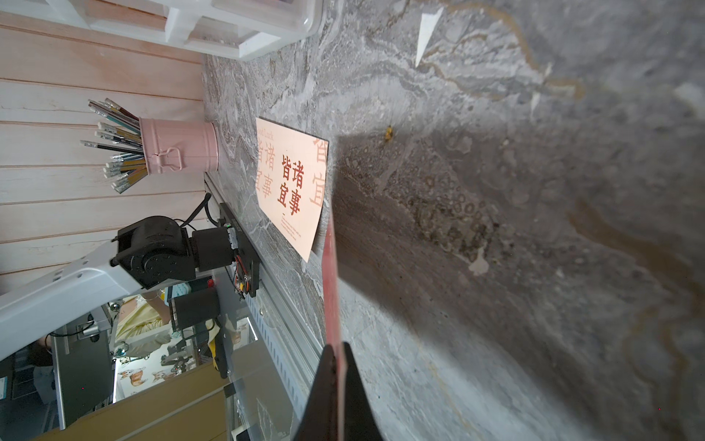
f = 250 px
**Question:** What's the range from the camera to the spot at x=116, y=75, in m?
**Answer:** about 0.469 meters

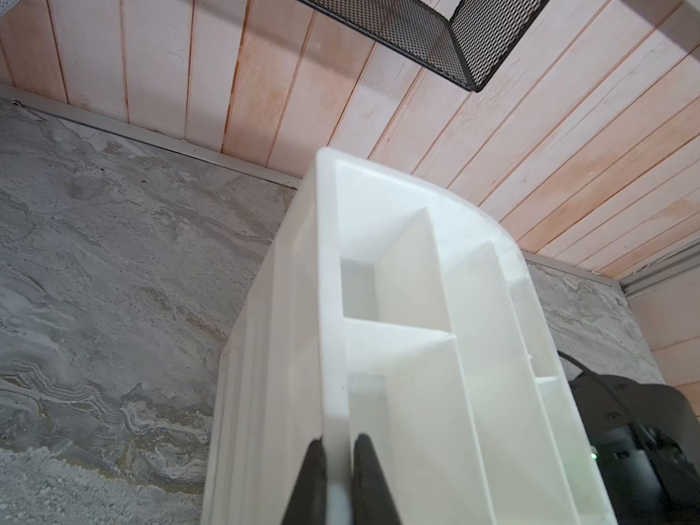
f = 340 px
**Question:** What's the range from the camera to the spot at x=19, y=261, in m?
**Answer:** about 0.300 meters

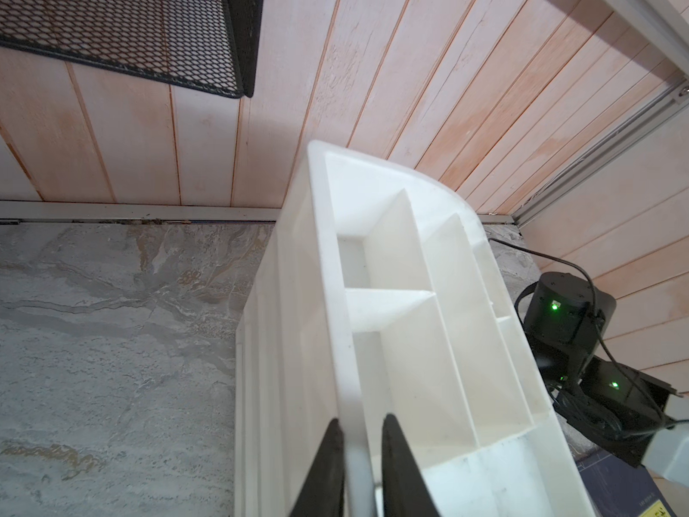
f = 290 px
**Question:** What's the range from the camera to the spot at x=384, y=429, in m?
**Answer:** about 0.084 meters

